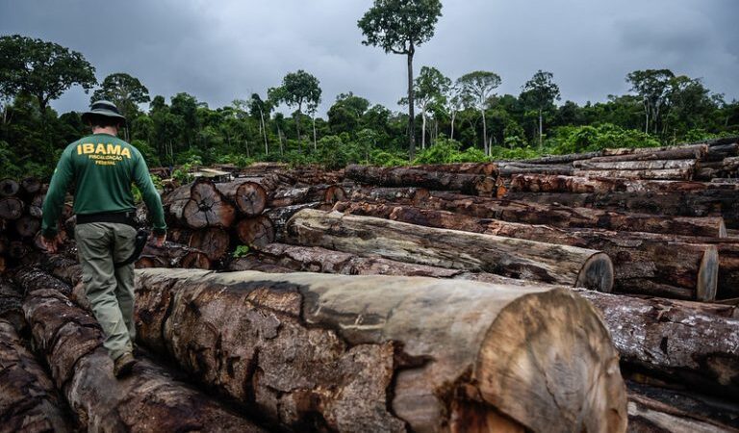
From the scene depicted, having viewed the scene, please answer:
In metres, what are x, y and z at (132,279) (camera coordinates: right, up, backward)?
(-1.77, -0.47, -2.85)

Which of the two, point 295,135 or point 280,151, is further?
point 295,135

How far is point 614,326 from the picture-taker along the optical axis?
256cm

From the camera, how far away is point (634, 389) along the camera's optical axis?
2.37m

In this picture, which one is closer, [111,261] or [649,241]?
[111,261]

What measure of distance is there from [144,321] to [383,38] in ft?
94.7

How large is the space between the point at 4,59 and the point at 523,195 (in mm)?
44379

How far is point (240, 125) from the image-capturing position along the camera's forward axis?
44.7 m

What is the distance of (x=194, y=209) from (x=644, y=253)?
5842 mm

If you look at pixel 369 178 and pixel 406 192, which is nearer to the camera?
pixel 406 192

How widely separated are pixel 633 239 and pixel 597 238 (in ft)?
1.00

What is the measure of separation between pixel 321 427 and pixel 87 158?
2.42m

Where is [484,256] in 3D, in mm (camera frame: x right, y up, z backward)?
(1165, -404, -3859)

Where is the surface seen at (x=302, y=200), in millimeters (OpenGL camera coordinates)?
(-1278, 303, -7281)

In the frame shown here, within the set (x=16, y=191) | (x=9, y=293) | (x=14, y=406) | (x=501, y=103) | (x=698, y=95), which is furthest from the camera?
(x=501, y=103)

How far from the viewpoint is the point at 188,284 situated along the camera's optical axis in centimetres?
256

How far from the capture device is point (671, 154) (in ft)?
32.0

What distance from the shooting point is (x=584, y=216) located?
198 inches

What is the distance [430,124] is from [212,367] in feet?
160

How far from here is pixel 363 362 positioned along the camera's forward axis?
1.39 m

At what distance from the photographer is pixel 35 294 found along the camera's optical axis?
4.28m

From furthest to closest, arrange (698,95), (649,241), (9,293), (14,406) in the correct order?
(698,95)
(9,293)
(649,241)
(14,406)

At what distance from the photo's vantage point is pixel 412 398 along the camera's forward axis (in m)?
1.23
